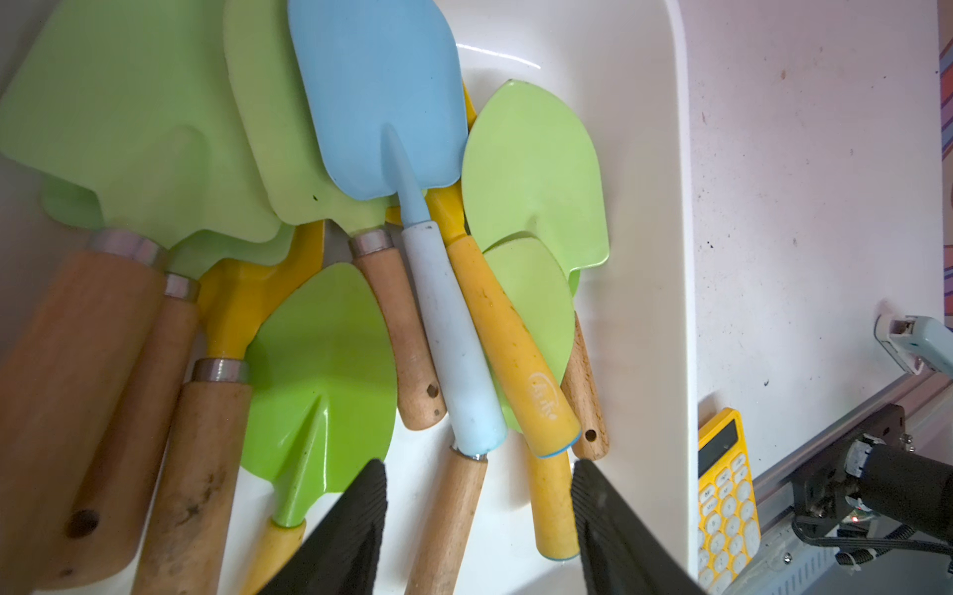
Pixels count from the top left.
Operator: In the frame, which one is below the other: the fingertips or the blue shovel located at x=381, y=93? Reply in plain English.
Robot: The fingertips appear below the blue shovel located at x=381, y=93 in the frame.
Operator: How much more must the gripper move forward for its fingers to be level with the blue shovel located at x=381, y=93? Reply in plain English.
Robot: Looking down the gripper's axis, the fingertips are behind the blue shovel located at x=381, y=93 by 9.2 cm.
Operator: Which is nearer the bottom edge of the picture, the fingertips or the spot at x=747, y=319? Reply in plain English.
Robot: The fingertips are closer to the bottom edge than the spot at x=747, y=319.
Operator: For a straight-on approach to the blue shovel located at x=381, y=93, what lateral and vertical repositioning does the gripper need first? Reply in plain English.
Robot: To aim the arm at the blue shovel located at x=381, y=93, jog it 3.9 cm left and 9.5 cm up.
